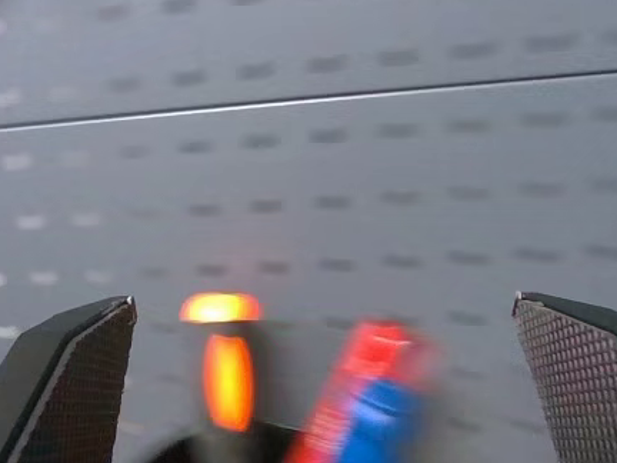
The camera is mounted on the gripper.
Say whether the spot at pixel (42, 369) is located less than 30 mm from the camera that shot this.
no
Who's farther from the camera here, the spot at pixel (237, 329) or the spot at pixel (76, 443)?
the spot at pixel (237, 329)
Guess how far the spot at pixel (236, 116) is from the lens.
221 mm
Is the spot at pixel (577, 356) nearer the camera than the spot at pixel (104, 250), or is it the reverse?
the spot at pixel (577, 356)
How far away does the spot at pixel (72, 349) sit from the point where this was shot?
72 mm
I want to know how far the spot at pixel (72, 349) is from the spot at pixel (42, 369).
5 mm
